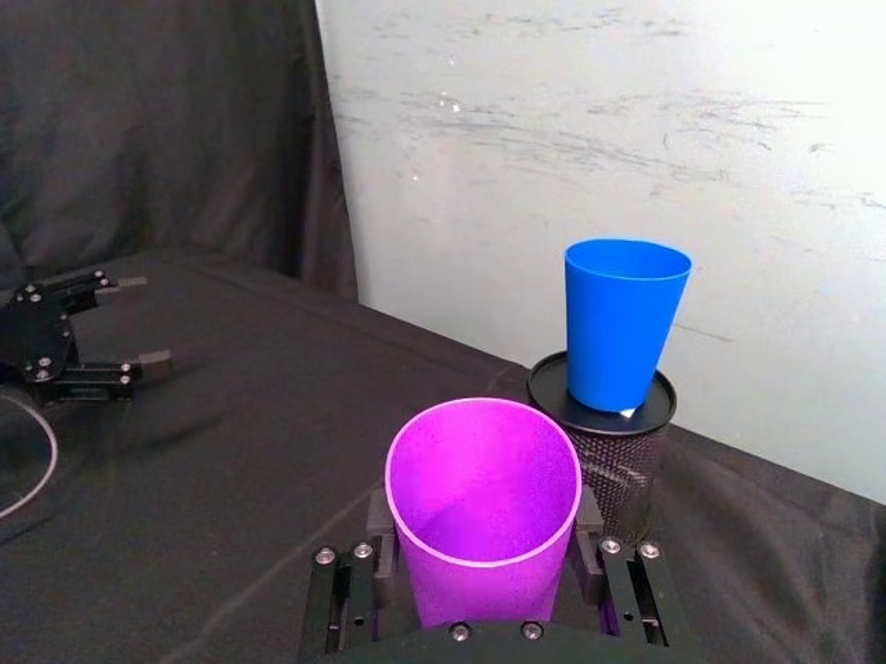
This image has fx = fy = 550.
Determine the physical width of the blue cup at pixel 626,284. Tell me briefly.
Maybe 5.0 centimetres.
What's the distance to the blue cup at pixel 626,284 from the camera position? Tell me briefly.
Around 25.3 centimetres.
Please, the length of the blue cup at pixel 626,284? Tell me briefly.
Best guess, 9.8 centimetres.
